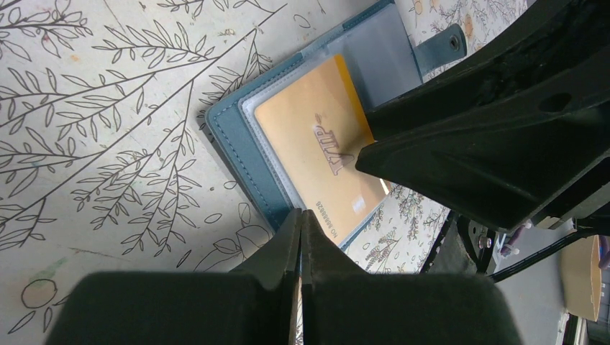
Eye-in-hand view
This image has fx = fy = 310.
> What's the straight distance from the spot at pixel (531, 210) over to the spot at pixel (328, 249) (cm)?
That's roughly 10.2 cm.
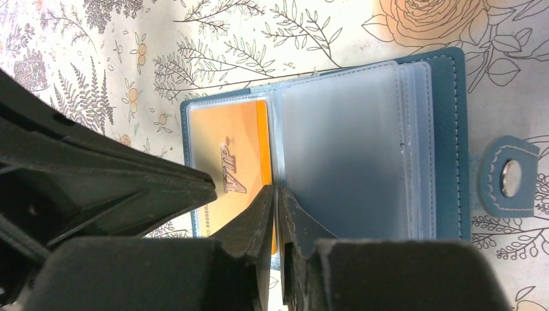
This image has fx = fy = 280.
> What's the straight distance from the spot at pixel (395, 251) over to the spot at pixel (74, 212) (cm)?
That's roughly 15.5 cm.
